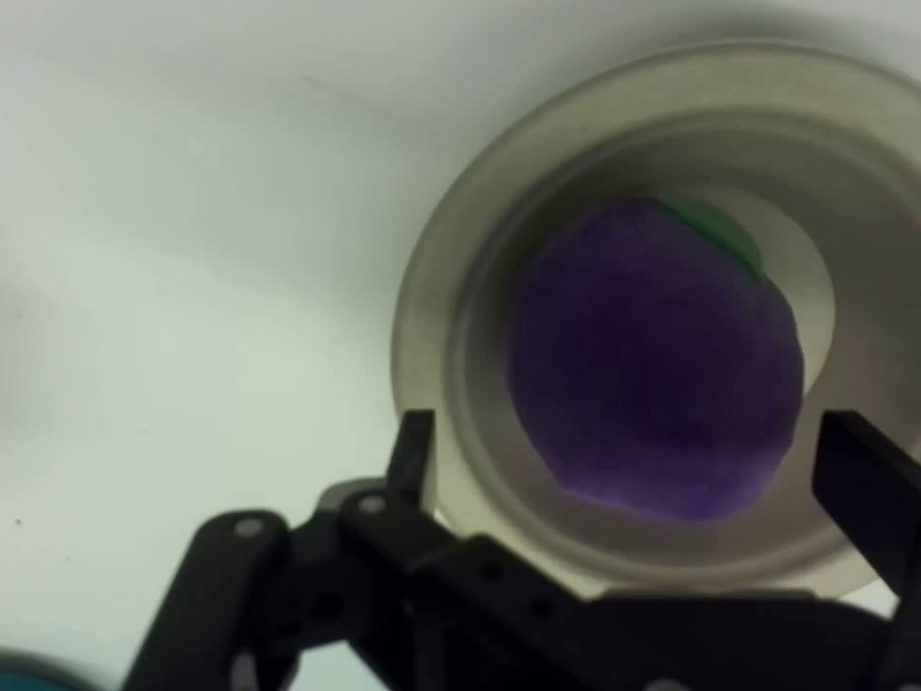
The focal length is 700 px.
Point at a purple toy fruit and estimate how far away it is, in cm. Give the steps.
Pixel: (657, 361)
Edge pixels: (517, 279), (779, 462)
Apparent size = sqrt((779 - 517)^2 + (462 - 279)^2) = 320 px
Physical size: about 7.5 cm
Distance from the camera = focal length * physical size / apparent size = 700 * 7.5 / 320 = 16.4 cm
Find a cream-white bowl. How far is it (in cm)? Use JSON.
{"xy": [892, 259], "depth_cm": 18.4}
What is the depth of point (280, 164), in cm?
20.1
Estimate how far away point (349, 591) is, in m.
0.115
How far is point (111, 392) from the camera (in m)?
0.233
